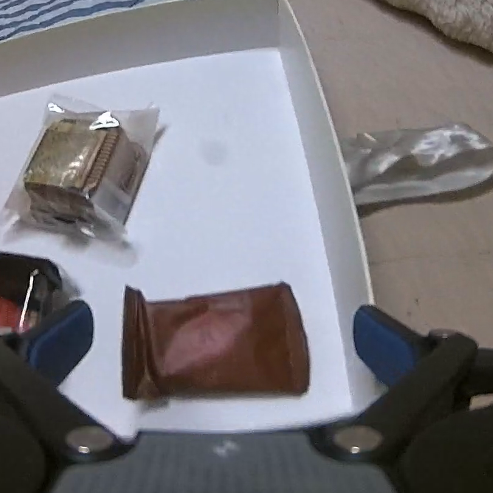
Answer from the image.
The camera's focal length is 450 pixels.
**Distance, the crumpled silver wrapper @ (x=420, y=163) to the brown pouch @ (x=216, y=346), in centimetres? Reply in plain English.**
The real-world distance between the crumpled silver wrapper and the brown pouch is approximately 16.6 centimetres.

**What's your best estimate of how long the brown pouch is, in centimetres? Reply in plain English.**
The maximum extent of the brown pouch is roughly 8.7 centimetres.

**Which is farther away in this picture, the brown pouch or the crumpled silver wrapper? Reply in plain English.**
Given the brown pouch and the crumpled silver wrapper, the farther one from the lens is the crumpled silver wrapper.

